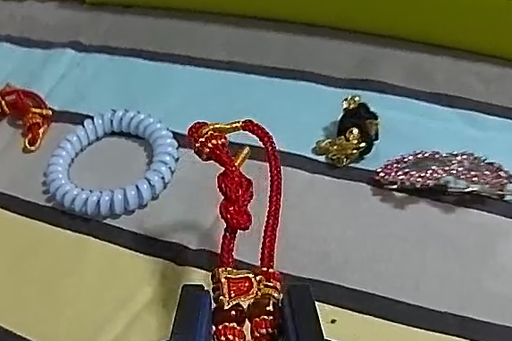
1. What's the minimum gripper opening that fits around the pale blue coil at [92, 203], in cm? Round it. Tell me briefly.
Roughly 5 cm.
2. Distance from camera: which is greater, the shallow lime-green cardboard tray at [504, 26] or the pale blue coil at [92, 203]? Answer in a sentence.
The shallow lime-green cardboard tray is further away.
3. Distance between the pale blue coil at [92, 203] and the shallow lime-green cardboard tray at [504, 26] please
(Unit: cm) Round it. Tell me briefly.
Roughly 19 cm in a straight line.
